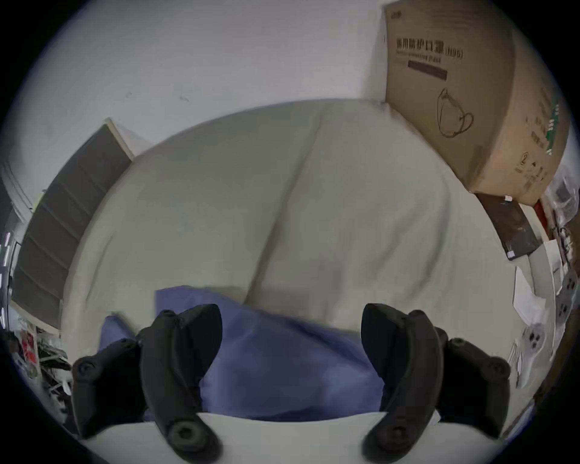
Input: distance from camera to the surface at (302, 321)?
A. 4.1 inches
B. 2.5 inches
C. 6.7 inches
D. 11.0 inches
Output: C.
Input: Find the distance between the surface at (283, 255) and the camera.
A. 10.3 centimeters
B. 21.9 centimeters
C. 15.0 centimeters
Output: B.
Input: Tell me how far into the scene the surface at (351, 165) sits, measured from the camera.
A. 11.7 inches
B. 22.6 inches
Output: A.
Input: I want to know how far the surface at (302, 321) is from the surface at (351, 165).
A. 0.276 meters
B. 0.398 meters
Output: A.
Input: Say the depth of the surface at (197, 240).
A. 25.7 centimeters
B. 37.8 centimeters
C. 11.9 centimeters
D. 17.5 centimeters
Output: A.
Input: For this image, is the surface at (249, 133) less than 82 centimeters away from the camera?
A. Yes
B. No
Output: A.
